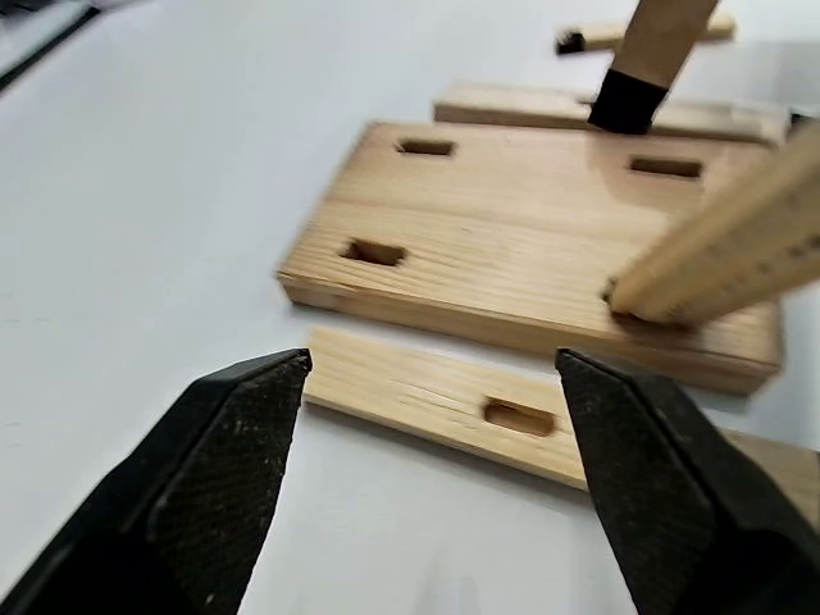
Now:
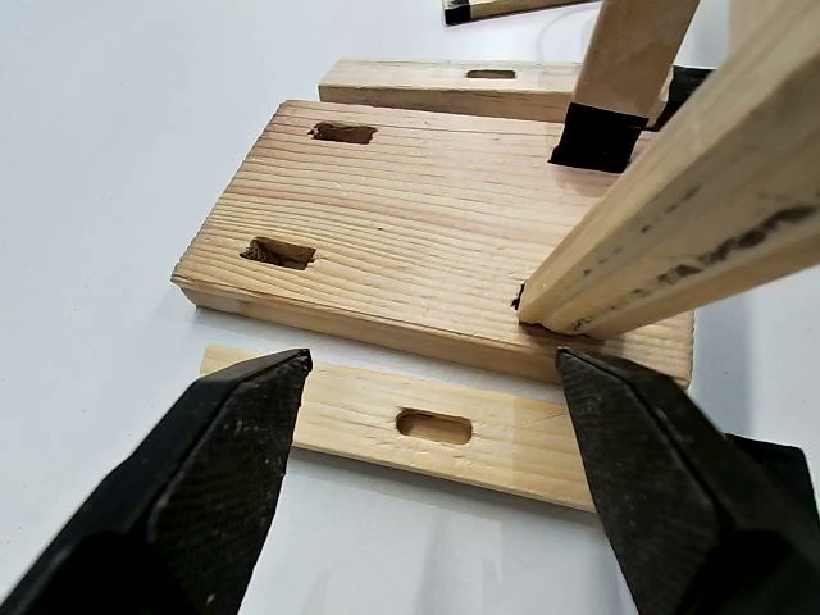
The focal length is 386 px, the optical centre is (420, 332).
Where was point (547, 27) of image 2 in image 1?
hidden
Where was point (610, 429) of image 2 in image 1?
on the gripper
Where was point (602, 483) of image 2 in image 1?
on the gripper
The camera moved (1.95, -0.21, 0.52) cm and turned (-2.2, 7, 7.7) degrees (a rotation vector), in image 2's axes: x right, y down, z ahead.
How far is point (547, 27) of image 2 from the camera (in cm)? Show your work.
Match in image 1: hidden, so can't triangulate
Depth by eye ≈ 29.6 cm
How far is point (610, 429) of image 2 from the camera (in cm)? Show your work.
Match in image 1: it moves with the camera, so can't triangulate
Depth by eye ≈ 7.3 cm
